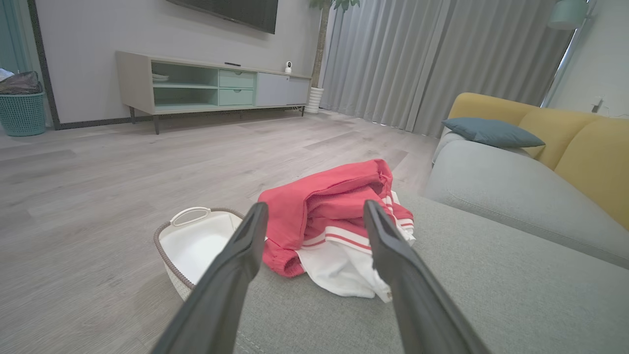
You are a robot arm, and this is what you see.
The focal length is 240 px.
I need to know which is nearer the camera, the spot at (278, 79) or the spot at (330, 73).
The spot at (278, 79).
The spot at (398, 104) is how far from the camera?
Roughly 3.69 metres.
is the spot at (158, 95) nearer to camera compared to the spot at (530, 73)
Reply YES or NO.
YES.
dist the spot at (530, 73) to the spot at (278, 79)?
Roughly 3.04 metres.
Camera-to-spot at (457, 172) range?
Roughly 0.85 metres.
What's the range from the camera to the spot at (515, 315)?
Roughly 0.25 metres.
